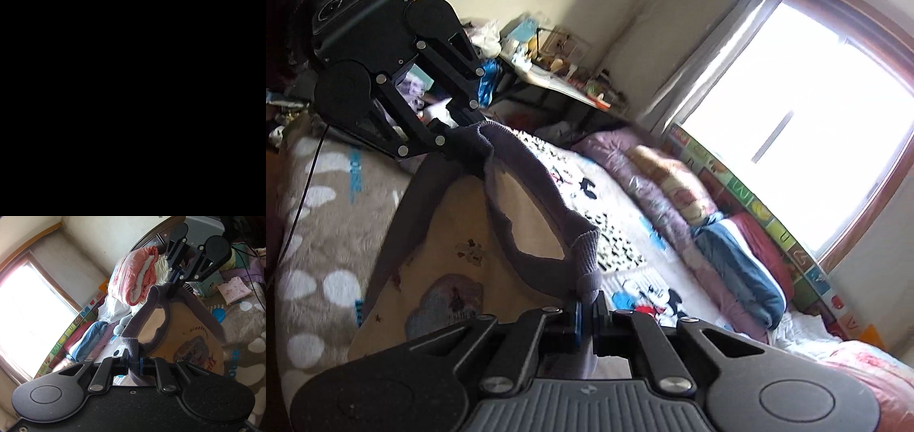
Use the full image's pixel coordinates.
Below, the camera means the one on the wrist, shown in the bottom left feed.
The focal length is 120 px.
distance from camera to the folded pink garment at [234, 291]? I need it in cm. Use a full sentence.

The camera sees the folded pink garment at [234, 291] at a depth of 48.4 cm.

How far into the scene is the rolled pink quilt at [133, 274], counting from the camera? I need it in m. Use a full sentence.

In this image, the depth of the rolled pink quilt at [133, 274] is roughly 0.980 m.

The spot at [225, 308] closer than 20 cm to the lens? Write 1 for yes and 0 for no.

0

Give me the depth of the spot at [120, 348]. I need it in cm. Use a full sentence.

The spot at [120, 348] is at a depth of 98.9 cm.

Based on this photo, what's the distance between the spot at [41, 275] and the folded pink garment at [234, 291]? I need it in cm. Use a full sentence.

Going straight from the spot at [41, 275] to the folded pink garment at [234, 291] covers 213.6 cm.

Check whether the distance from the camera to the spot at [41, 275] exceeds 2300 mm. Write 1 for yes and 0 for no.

0

